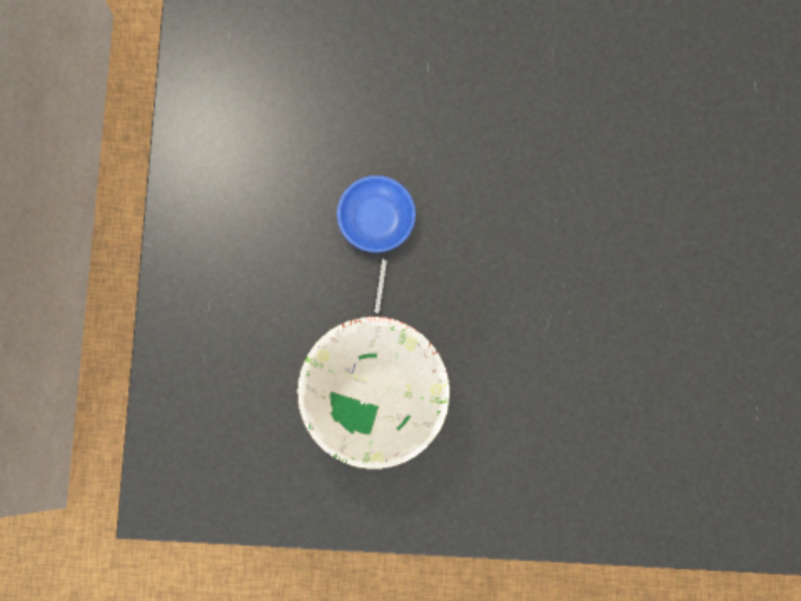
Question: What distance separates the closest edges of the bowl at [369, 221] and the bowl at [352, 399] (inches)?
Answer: 3.4

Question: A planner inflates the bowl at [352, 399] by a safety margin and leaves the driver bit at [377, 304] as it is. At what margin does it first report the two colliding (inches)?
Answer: 1.3

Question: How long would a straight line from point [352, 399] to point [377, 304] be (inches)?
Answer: 4.2

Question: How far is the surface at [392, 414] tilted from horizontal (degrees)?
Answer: 1

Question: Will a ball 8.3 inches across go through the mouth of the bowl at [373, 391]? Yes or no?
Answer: No

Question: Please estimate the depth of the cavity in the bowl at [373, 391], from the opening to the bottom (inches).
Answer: 2.7

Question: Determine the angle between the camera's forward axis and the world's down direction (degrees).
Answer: 9

